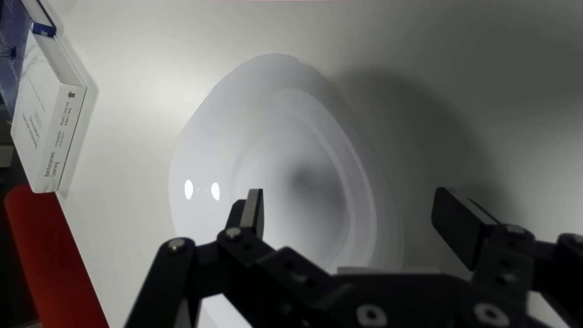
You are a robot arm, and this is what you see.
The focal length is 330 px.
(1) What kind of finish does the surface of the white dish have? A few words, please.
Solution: Smooth and glossy, with bright reflections
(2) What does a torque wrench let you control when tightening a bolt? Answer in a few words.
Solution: How much turning force is applied
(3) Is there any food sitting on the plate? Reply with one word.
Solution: No
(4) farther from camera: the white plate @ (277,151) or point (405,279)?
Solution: the white plate @ (277,151)
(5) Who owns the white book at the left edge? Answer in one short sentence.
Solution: The photo can't tell me who owns it.
